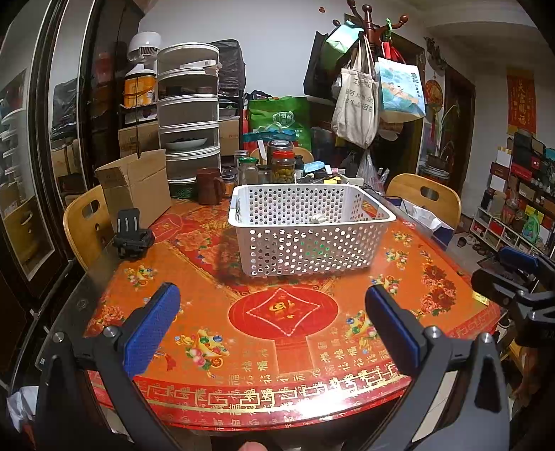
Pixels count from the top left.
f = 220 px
distance camera to the brown mug at [207, 186]: 27.2 in.
foreground pick, the red patterned table at [285, 312] vs the spot at pixel [442, 151]: The red patterned table at [285, 312].
the cardboard box at [136, 184] distance from lens: 19.0 in.
farther from lens, the spot at pixel [256, 245] or the spot at pixel [281, 278]: The spot at pixel [281, 278].
depth reading for the black phone holder at [131, 234]: 16.9 in.
farther object (the spot at pixel [161, 84] | the white perforated basket at [310, 227]): The spot at pixel [161, 84].
distance from camera to the spot at pixel [388, 306]: 3.3 in.
